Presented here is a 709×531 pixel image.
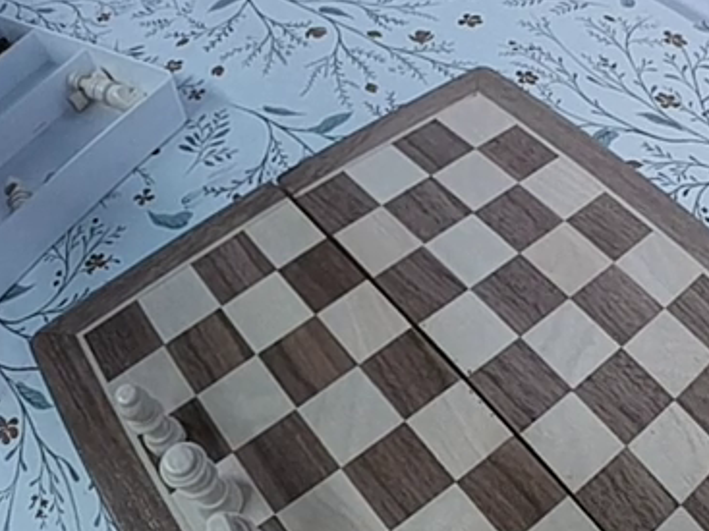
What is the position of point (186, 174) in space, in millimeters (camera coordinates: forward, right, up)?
(374, -97, 54)

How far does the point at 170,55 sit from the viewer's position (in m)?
0.455

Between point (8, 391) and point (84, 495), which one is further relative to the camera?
point (8, 391)

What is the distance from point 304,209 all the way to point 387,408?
11.0cm

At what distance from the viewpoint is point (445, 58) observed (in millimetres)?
412

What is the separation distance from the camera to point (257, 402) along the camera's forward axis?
0.828 feet

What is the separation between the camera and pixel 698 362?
0.791 ft

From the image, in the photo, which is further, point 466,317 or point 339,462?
point 466,317

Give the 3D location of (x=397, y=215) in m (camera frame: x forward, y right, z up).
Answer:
(0.302, 0.019, 0.023)

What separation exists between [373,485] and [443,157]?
0.167 m

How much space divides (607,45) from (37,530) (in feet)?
1.443

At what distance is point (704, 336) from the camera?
248mm

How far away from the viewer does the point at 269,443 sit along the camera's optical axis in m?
0.242

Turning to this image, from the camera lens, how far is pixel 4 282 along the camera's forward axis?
0.334m

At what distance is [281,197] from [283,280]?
0.049m

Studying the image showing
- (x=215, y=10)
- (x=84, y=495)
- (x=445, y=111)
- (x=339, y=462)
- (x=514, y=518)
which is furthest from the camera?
(x=215, y=10)

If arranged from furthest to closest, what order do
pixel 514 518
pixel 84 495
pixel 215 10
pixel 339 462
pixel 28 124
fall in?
pixel 215 10
pixel 28 124
pixel 84 495
pixel 339 462
pixel 514 518

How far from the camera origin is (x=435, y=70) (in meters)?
0.406

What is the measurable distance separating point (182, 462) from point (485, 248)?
0.526 feet

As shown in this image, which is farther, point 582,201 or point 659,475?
point 582,201

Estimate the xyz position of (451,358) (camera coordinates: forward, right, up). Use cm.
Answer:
(25.5, 3.8, -3.6)

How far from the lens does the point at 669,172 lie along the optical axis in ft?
1.105

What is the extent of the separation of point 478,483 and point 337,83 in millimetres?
271
